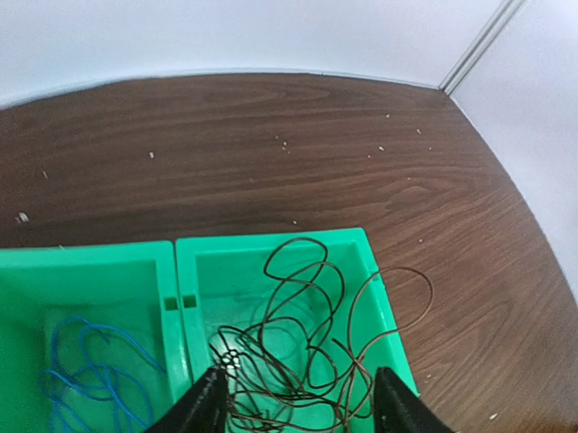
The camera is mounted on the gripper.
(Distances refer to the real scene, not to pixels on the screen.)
Query: How much distance lies between the spot at pixel (445, 47) and the spot at pixel (339, 179), point to point? Round it. Write numbers in words.
Result: Forty-five centimetres.
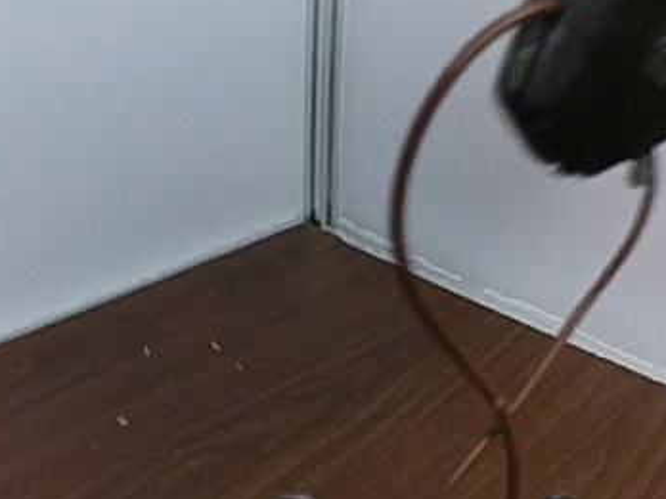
Query: How much distance lies between the spot at pixel (211, 320) and the spot at pixel (496, 459), point to point? Round it. Write numbers in words.
Result: Twenty-eight centimetres.
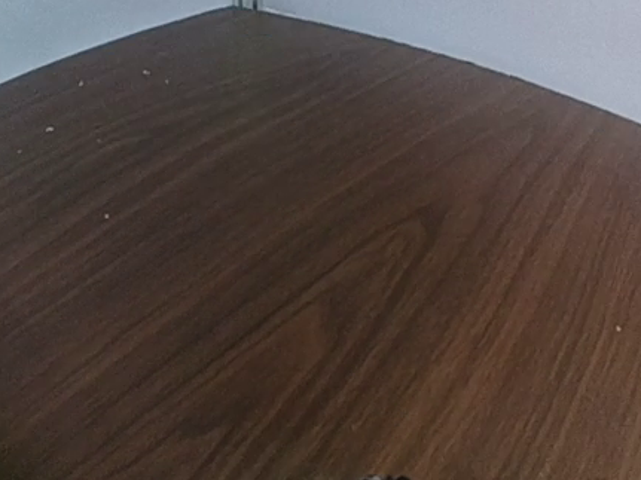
Query: How much distance lies between the spot at pixel (446, 342) and the spot at pixel (610, 431), point to point? Round it. Write numbers in words.
Result: Seven centimetres.
